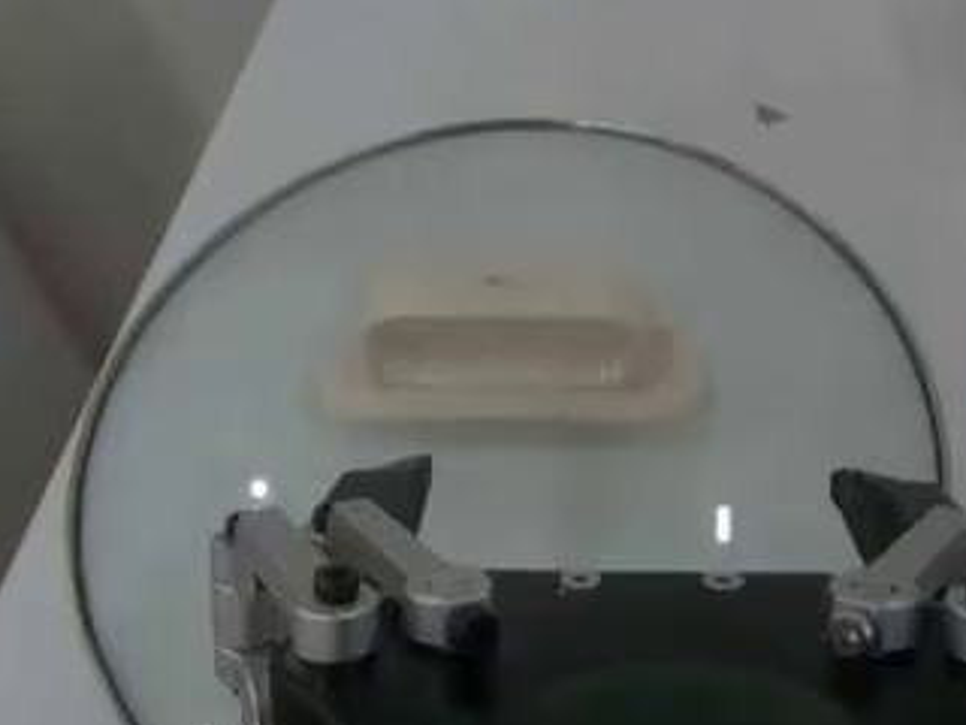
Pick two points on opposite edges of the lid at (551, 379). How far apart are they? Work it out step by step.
Real size ≈ 28.5 cm
Edge pixels: (74, 560), (862, 262)
Size in the image = √((862 − 74)² + (560 − 262)²) = 842 px
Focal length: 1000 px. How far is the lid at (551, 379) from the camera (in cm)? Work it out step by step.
Distance from the camera = focal length × real size ÷ size in the image = 1000 × 28.5 ÷ 842 = 33.8 cm
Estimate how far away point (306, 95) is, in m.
0.46
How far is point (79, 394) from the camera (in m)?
0.85
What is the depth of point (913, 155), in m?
0.43
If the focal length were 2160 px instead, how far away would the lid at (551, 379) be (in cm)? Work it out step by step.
Distance from the camera = focal length × real size ÷ size in the image = 2160 × 28.5 ÷ 842 = 73.1 cm
